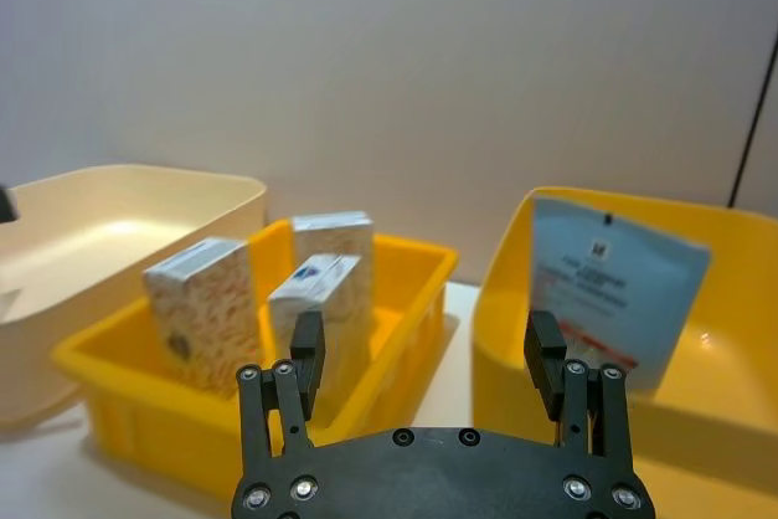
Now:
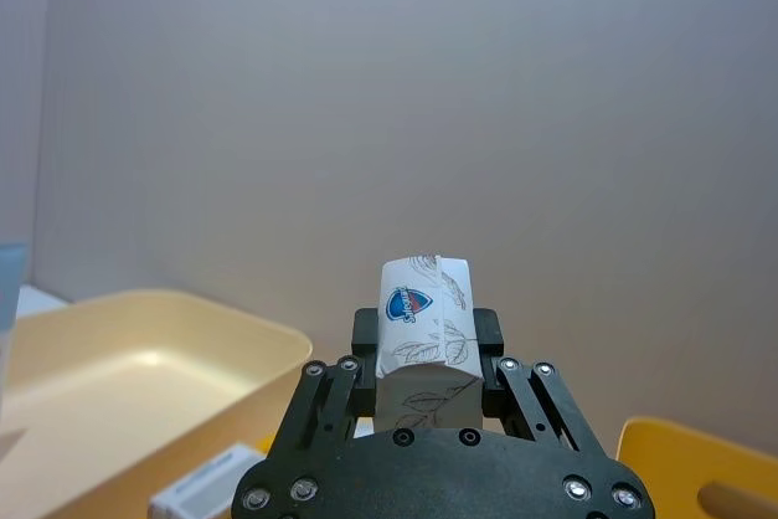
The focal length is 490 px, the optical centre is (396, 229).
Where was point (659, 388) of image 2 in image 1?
[557, 160]
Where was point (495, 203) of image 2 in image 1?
[404, 19]
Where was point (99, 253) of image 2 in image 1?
[42, 145]
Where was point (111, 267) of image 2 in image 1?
[58, 157]
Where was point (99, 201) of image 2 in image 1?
[26, 92]
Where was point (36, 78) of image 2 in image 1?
out of view
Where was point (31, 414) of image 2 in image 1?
[24, 278]
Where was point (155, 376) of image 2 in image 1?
[128, 240]
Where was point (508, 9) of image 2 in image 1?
out of view
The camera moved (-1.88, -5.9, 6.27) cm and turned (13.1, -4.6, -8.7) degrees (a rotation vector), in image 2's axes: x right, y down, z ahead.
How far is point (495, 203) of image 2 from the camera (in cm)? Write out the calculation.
Same point in image 1: (404, 19)
Lens distortion: small
With the camera's turn undone = (404, 19) rotated by (-13.1, 4.6, 8.7) degrees = (463, 147)
Parallax in y = 147 - 203 = -56 px
Pixels from centre = 147 - 229 = -82 px
Depth = (focal length * move down - pixels from centre * move ahead) / parallax = (490 * (-5.9) - (-82) * 6.27) / (-56) = (-2891 - (-514.14)) / (-56) = -2376.86 / (-56) = 42.4 cm
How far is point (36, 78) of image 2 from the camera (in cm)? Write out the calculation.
Same point in image 1: out of view, so can't triangulate
Depth by eye ≈ 68.3 cm
